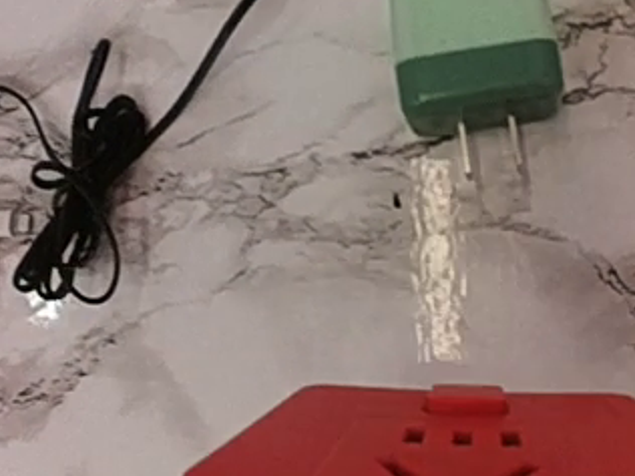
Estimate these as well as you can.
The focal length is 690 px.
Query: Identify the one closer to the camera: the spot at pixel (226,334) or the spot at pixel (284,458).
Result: The spot at pixel (284,458) is nearer the lens.
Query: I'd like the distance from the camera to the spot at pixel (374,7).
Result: It's 0.199 metres away.
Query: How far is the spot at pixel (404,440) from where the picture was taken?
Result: 0.086 metres from the camera.
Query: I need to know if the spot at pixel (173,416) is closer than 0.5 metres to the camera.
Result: yes
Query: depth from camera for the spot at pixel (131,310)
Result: The camera is 0.207 metres from the spot at pixel (131,310).
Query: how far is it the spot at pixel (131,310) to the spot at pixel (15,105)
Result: Looks like 0.090 metres.
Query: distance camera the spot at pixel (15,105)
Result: Maybe 0.232 metres.
